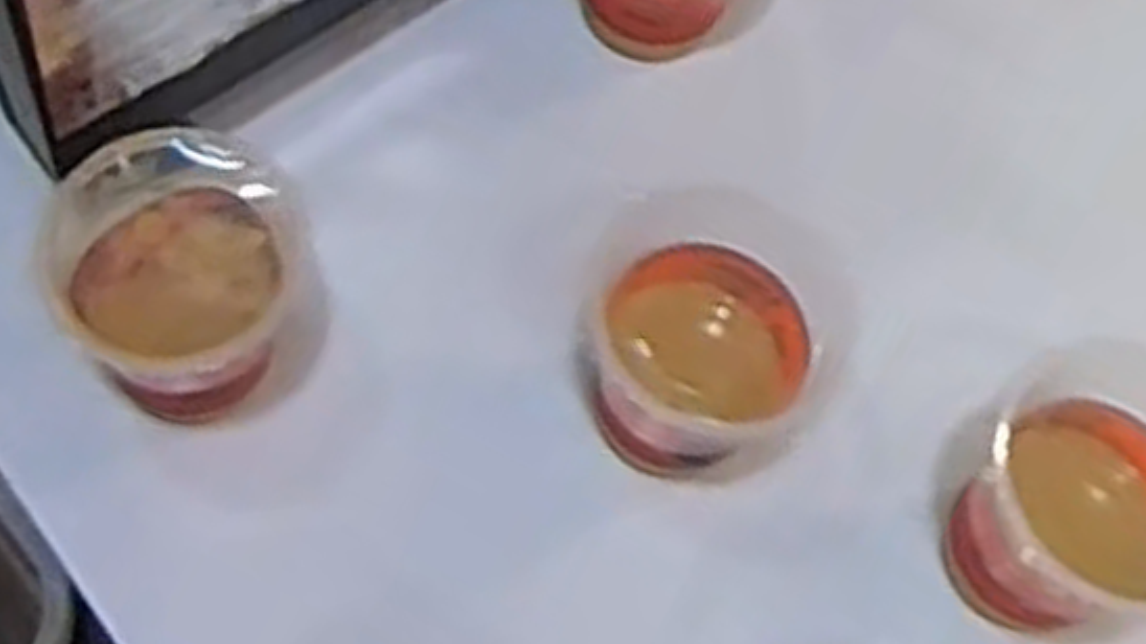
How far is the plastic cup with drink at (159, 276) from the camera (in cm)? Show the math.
Edges: (179, 127), (179, 425)
Actual size ~ 10.9 cm
Apparent size = 425 - 127 = 298 px
Focal length ~ 1650 px
Depth = focal length * actual size / apparent size = 1650 * 10.9 / 298 = 60.4 cm
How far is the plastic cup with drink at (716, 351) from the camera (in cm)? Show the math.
Edges: (716, 189), (716, 479)
Actual size ~ 10.6 cm
Apparent size = 479 - 189 = 290 px
Depth = focal length * actual size / apparent size = 1650 * 10.6 / 290 = 60.3 cm
